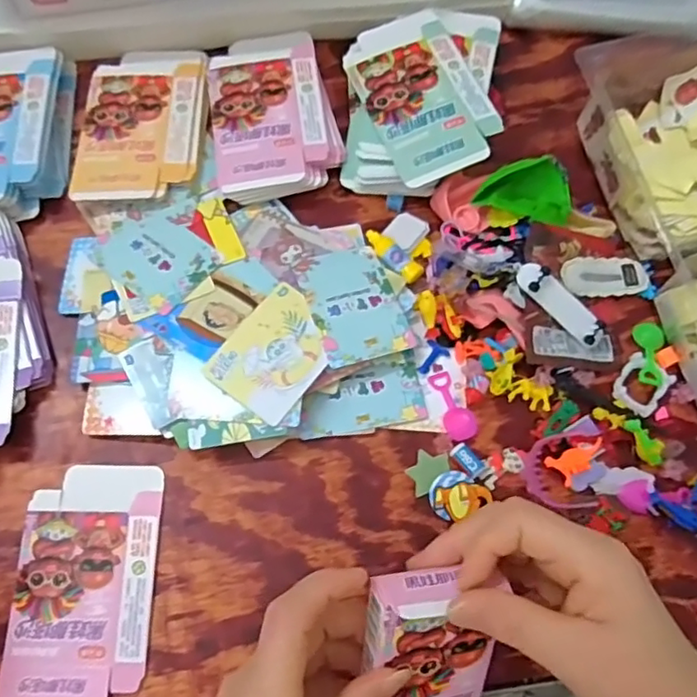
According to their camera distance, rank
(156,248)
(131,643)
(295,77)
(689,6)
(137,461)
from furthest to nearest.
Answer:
(689,6), (295,77), (156,248), (137,461), (131,643)

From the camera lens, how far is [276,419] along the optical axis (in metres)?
0.374

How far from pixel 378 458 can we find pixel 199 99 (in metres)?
0.307

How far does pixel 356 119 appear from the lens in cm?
47.4

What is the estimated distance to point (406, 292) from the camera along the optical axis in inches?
17.02

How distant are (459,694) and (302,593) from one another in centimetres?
12.0

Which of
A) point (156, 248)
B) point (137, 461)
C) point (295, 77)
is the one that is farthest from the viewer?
point (295, 77)

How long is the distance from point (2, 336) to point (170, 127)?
199mm

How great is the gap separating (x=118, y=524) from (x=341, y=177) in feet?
0.969

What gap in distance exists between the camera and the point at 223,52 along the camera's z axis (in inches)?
19.88

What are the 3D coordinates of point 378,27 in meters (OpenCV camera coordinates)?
(0.023, -0.253, 0.503)

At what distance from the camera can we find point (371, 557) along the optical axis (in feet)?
1.223

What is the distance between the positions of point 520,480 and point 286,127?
0.997 ft

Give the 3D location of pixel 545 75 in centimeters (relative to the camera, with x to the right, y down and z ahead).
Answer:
(16.0, -22.0, 51.9)

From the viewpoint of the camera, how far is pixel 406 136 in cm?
45.3

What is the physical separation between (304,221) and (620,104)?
0.272 meters

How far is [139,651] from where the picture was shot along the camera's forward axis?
34.3cm

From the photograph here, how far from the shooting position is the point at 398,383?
0.414 metres

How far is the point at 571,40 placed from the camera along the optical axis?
53.2 cm

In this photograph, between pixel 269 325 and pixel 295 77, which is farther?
pixel 295 77

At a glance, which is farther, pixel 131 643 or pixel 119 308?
pixel 119 308

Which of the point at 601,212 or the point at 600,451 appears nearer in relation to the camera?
the point at 600,451

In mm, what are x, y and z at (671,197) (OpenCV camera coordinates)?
(225, -104, 444)
